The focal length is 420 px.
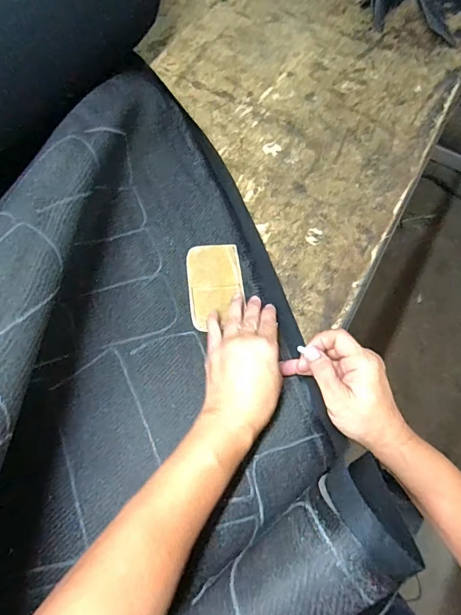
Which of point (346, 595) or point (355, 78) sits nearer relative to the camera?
point (346, 595)

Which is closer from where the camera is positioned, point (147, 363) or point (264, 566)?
point (264, 566)

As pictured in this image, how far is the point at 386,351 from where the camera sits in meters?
1.226

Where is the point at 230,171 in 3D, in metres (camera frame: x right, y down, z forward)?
(0.000, -0.171, 0.526)

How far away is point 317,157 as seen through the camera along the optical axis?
0.539 meters

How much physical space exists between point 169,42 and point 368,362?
55.8 cm

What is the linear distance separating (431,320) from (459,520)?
3.474 feet

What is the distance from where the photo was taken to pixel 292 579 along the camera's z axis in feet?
0.788

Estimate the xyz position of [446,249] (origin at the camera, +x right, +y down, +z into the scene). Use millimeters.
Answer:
(717, -191, 1389)

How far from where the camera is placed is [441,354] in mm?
1236

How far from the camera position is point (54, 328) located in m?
0.428

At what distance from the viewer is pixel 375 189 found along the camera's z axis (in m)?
0.520

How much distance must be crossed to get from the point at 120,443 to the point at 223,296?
0.177 m

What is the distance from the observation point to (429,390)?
3.863 feet

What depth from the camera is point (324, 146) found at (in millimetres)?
548

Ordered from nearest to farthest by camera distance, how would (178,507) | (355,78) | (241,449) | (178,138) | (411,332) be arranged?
1. (178,507)
2. (241,449)
3. (178,138)
4. (355,78)
5. (411,332)

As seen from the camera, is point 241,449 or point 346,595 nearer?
point 346,595

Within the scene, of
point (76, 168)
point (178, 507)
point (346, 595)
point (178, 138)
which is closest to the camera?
point (346, 595)

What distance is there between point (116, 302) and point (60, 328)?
0.061m

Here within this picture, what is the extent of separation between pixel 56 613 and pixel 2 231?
0.272 meters

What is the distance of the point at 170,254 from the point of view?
470mm

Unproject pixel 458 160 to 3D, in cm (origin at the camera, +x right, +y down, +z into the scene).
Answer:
(81.5, -52.3, 149.5)

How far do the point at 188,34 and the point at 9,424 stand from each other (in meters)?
0.611
